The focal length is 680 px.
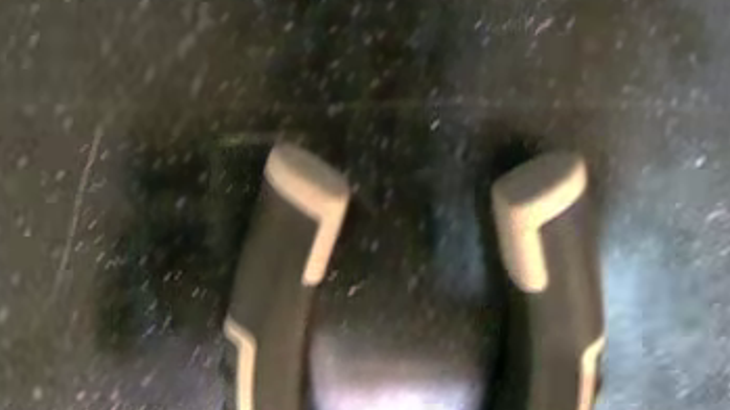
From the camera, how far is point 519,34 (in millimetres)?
101

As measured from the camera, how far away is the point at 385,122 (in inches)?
4.04

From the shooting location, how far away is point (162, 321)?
0.109m

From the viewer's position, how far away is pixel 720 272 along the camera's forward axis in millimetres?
112

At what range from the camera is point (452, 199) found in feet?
0.349

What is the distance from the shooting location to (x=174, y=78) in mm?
99

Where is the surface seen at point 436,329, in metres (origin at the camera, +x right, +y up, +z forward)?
(0.012, -0.021, 0.112)

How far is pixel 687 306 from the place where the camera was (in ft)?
0.373

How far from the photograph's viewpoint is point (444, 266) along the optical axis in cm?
10.9

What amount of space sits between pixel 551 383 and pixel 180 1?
0.079m

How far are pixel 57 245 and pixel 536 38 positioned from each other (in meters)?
0.080

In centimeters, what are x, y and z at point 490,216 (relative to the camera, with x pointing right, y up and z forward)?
(1.9, -0.2, 10.7)

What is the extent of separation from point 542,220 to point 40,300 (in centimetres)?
7.9

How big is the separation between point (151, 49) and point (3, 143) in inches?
1.07

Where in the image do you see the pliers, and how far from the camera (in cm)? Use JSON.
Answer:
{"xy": [264, 371], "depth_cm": 9.9}
